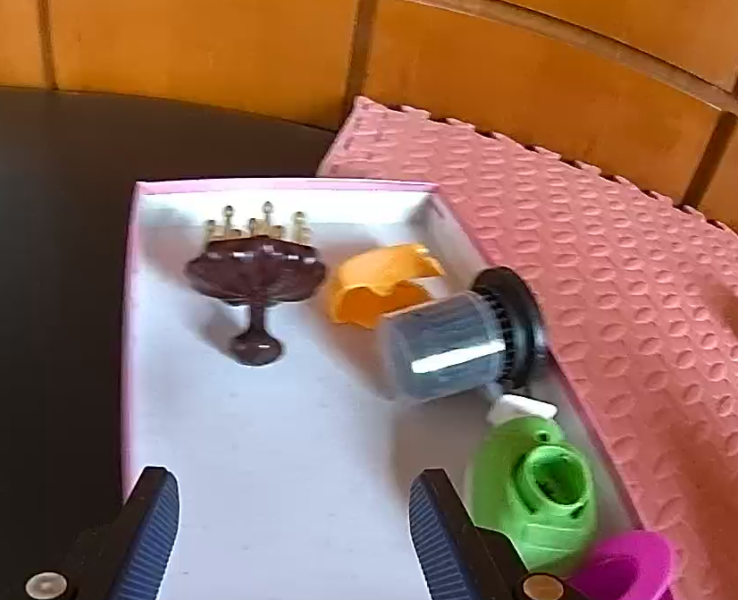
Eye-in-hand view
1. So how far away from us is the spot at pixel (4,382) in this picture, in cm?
23.9 centimetres
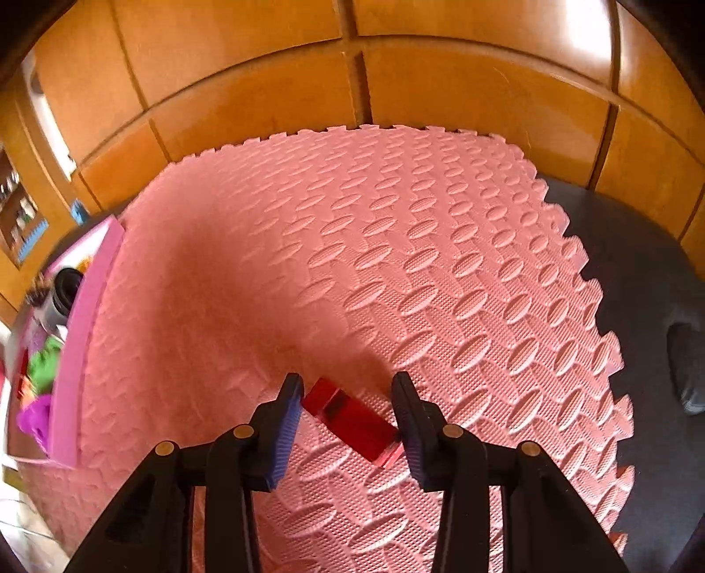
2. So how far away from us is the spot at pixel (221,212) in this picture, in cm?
23.7 centimetres
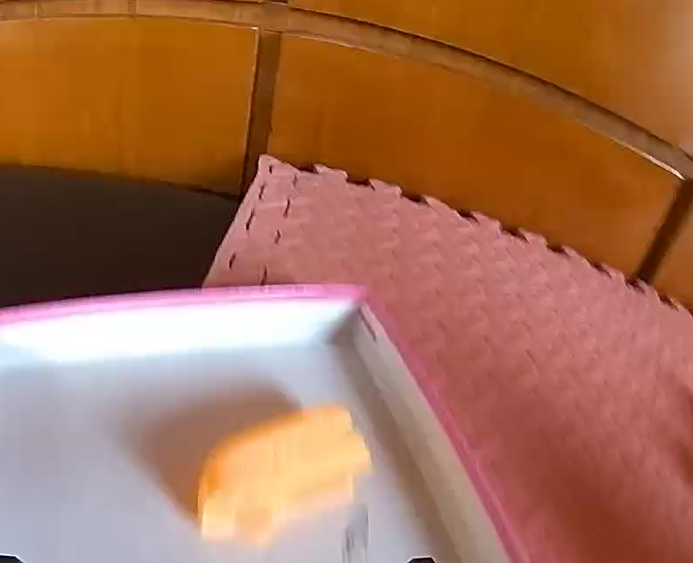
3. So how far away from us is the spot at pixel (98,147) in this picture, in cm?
45.8 centimetres
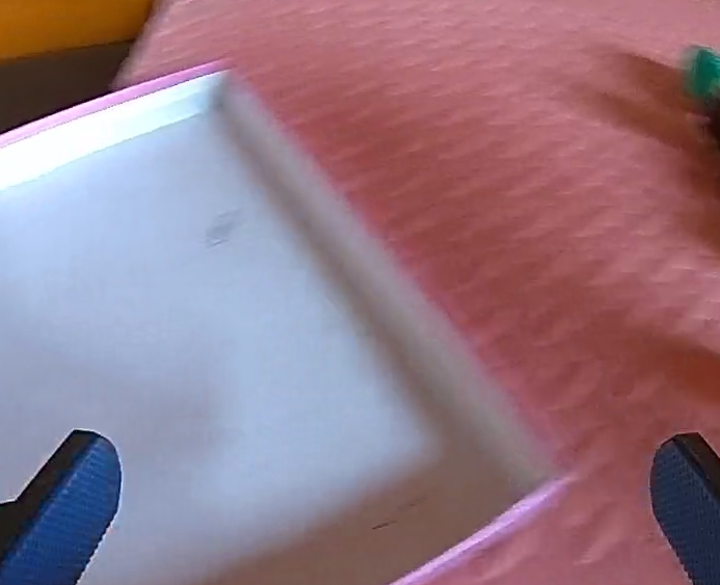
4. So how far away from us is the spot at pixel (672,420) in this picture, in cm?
23.0 centimetres
